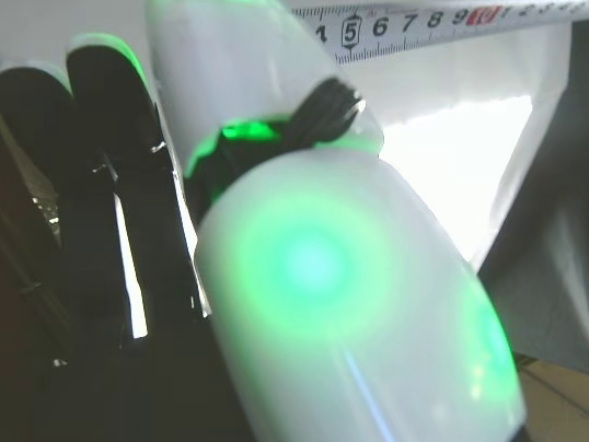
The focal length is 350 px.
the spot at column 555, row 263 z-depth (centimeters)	56.2
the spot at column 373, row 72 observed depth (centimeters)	29.8
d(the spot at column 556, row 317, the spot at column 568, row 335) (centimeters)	4.6
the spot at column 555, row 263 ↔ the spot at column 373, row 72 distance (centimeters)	50.7
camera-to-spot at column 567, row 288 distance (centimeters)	57.0
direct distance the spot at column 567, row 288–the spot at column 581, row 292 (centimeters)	3.0
